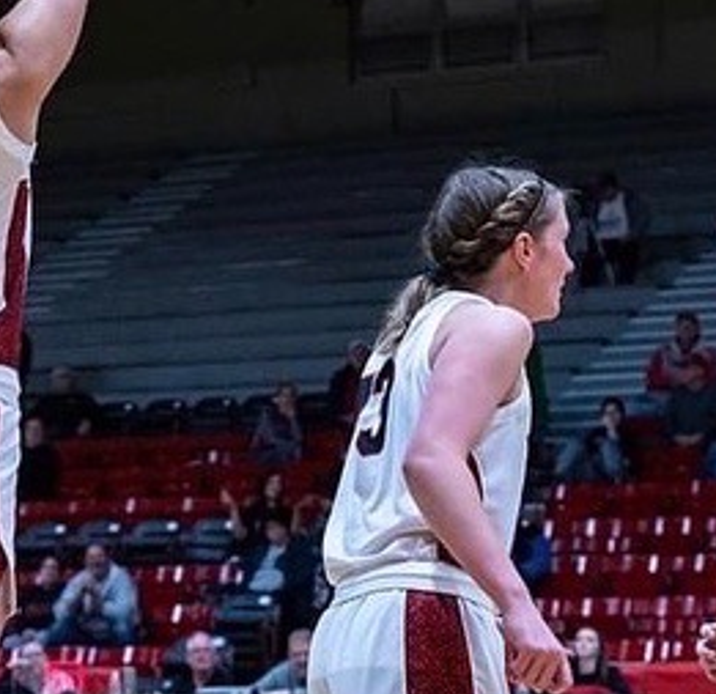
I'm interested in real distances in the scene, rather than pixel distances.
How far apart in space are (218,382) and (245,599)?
6.77 meters

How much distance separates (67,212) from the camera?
28523 millimetres

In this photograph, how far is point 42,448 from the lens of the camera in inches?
837

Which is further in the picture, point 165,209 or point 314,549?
point 165,209

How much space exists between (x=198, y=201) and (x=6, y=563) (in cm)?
2403

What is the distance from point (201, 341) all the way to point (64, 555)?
5.94m

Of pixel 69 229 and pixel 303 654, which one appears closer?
pixel 303 654

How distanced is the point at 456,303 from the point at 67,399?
1811cm

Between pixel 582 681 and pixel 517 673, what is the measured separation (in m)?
11.2

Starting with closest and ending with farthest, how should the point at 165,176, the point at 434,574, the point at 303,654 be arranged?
the point at 434,574
the point at 303,654
the point at 165,176

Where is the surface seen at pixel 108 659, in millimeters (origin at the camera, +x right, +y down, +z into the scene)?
(-1616, 2028, 17309)

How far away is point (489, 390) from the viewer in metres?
4.34

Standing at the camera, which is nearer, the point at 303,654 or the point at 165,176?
the point at 303,654

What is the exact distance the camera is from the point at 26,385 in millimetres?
24068

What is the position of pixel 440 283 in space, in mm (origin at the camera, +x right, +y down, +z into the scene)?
(143, -110, 4683)

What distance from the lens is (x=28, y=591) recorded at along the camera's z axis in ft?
62.0

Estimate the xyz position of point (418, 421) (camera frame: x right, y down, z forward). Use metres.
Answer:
(0.10, 0.12, 4.35)

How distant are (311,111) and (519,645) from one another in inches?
991

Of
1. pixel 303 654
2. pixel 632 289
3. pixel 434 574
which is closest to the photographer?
pixel 434 574

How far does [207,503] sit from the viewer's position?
66.6 feet

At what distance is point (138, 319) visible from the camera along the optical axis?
85.3 ft

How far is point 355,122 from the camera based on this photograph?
28780 millimetres

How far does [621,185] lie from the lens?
81.1 ft
